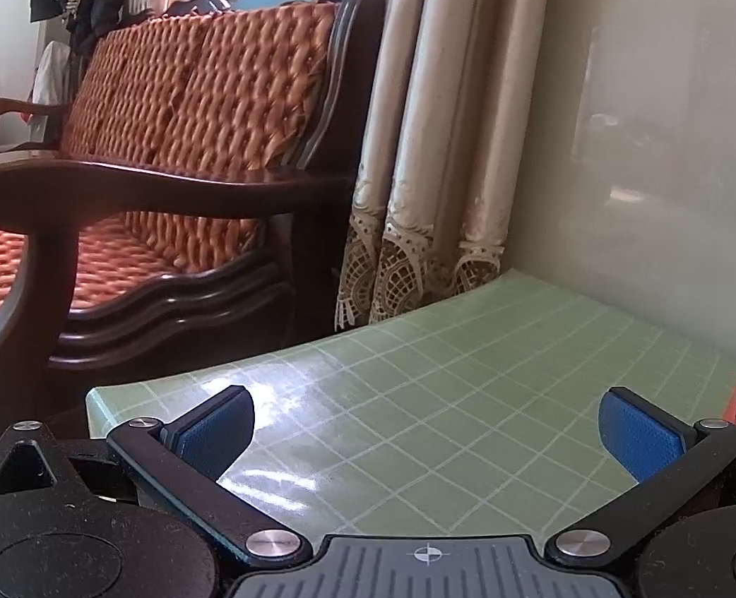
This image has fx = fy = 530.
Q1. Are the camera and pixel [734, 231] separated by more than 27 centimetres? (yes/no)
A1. yes

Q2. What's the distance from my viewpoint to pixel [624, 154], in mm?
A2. 568 millimetres

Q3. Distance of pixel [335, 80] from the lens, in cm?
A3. 70.7 centimetres

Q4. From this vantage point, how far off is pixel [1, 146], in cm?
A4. 156.5 centimetres

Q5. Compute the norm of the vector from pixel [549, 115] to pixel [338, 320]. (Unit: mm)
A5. 391 millimetres

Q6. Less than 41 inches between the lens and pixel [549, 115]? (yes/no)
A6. yes

